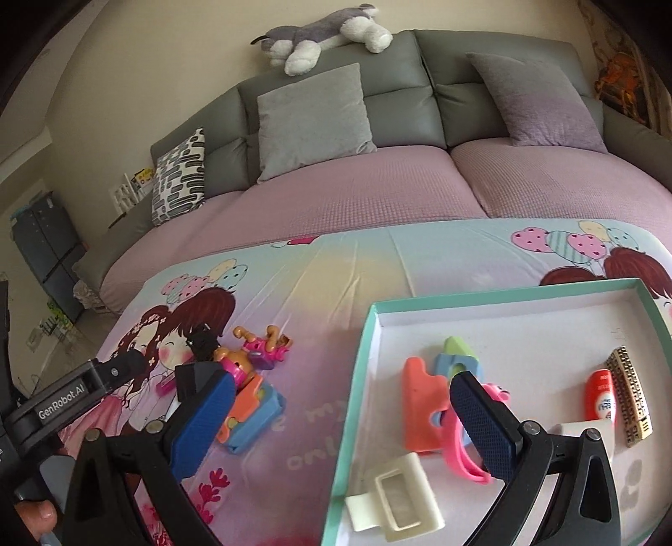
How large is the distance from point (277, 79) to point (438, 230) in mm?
983

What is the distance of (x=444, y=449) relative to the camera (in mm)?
120

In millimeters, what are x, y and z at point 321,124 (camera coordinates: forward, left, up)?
(672, 60, 535)

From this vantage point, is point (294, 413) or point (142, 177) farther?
point (142, 177)

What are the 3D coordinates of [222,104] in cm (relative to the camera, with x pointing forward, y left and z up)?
(86.7, 55.0, 89.7)

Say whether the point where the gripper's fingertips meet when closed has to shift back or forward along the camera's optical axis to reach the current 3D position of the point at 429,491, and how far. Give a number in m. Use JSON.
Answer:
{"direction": "back", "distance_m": 0.027}

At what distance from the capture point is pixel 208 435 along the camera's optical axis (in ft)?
0.255

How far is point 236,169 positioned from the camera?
3.138 feet

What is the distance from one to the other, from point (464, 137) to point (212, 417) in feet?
3.112

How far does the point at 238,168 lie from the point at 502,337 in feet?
3.704

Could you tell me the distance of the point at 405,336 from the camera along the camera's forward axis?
215 millimetres

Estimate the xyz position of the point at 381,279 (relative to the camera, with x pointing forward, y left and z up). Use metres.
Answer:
(0.277, -0.044, 0.019)

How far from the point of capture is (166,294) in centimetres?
40.9

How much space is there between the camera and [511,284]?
212 mm

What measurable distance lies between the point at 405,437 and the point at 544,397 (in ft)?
0.354

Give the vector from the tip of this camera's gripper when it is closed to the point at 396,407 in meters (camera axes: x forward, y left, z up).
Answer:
(0.045, -0.040, -0.045)

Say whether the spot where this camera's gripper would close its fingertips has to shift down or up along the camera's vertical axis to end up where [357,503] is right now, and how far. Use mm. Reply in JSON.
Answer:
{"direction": "down", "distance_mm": 78}

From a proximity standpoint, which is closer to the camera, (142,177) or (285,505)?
(285,505)

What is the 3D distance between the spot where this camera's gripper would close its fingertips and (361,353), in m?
0.060

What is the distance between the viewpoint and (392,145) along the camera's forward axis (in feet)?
2.445

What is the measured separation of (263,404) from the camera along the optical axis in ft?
0.632

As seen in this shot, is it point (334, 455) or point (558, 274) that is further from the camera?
point (558, 274)

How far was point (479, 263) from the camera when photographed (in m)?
0.247

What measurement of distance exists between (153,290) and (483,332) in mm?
579

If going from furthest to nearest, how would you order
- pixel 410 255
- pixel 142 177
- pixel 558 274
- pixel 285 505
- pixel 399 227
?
pixel 142 177 > pixel 399 227 > pixel 410 255 > pixel 558 274 > pixel 285 505

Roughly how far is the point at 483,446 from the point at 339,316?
0.648 feet

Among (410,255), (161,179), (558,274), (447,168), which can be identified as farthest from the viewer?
(161,179)
